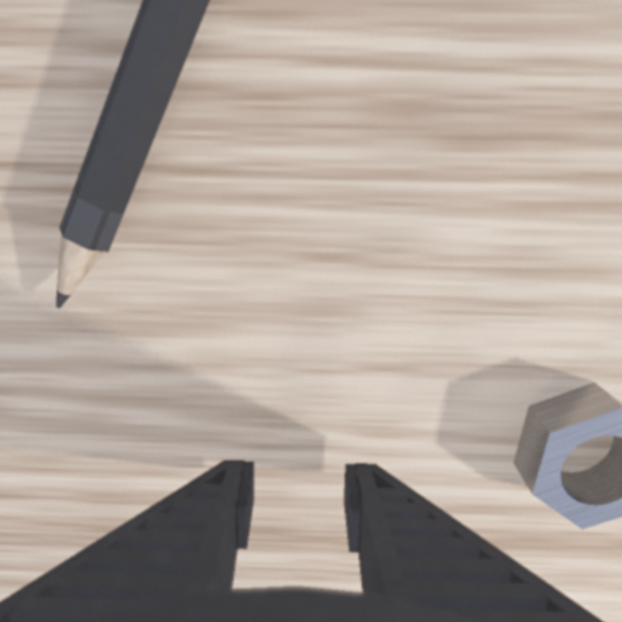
Compute the distance between the fingertips and the nut.
A. 12.4 cm B. 2.1 cm C. 3.8 cm D. 6.9 cm
Answer:
D
fingers to the spot at [470, 199] how far
A. 3.7 cm B. 7.0 cm C. 2.0 cm
Answer:
B
Is the pointing axis of your fingers within 2 cm of the spot at [215, 294]?
A. No B. Yes
Answer:
A
Is the spot at [567, 217] inside 15 cm of the manipulator's finger tips?
A. No B. Yes
Answer:
B
How far in the gripper's pointing direction does the spot at [215, 294] lie beyond the fingertips? Give it in centimeters.
Answer:
0.7 cm.
